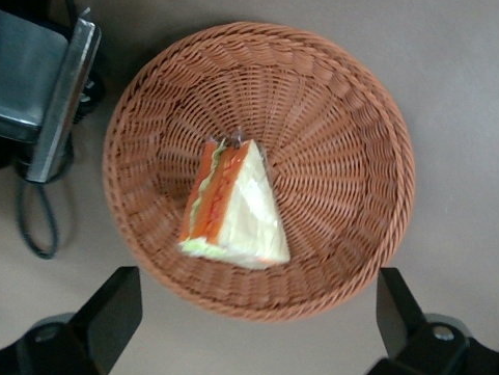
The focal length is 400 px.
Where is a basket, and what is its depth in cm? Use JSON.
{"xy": [362, 170], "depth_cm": 40.9}
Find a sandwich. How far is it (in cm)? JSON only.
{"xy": [237, 207], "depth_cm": 33.5}
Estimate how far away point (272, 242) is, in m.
0.377
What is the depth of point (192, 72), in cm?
37.7
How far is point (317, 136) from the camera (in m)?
0.396
